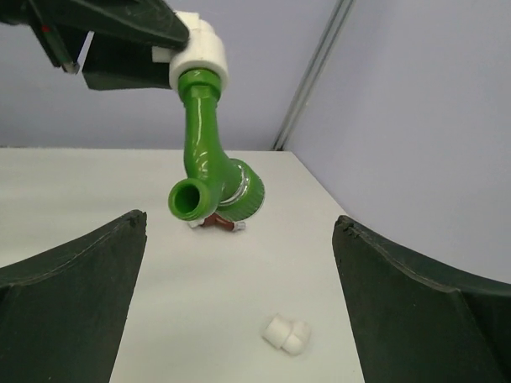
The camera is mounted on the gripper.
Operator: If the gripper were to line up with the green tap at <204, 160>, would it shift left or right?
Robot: left
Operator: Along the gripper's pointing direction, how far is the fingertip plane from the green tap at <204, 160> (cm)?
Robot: ~4.0cm
